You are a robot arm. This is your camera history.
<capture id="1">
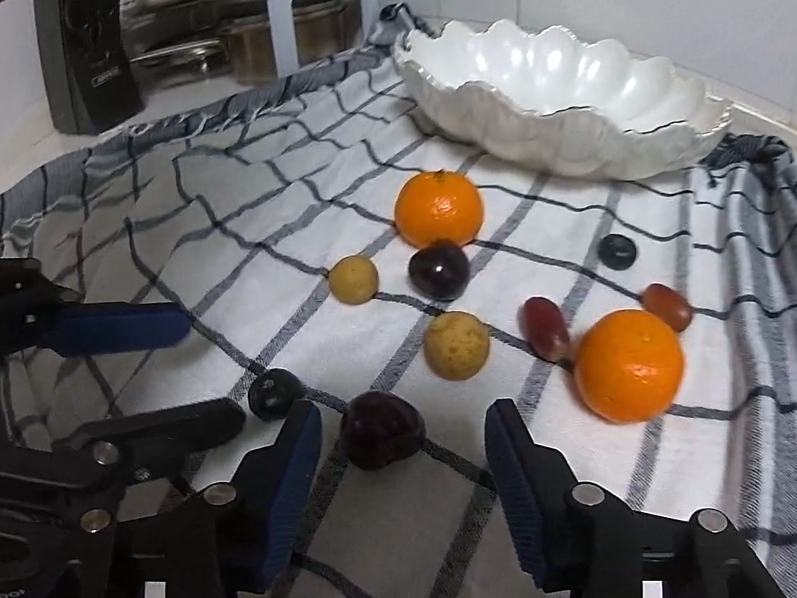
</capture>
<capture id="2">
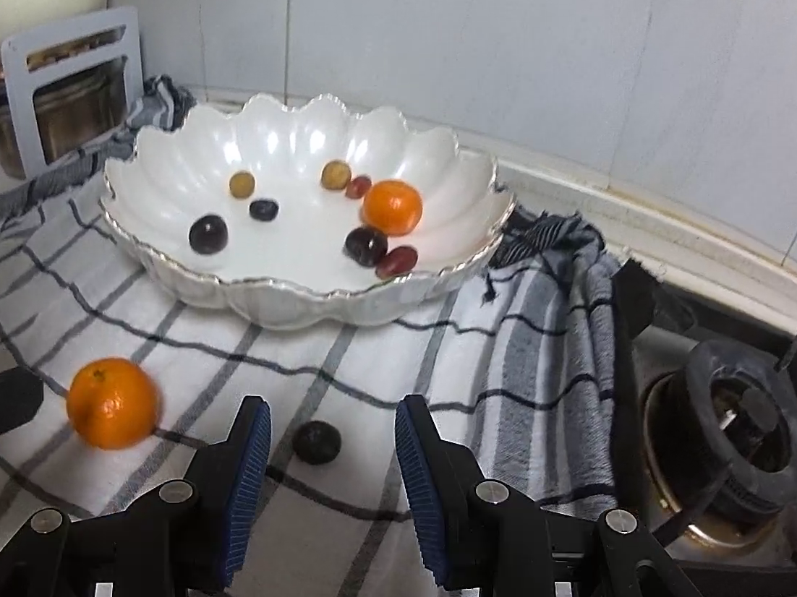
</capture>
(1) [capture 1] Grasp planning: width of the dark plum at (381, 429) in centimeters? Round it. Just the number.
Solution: 3
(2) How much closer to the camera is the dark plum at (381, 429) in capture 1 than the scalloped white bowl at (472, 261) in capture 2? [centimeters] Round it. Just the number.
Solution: 9
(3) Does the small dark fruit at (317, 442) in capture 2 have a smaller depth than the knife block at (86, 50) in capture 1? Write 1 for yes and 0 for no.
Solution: 1
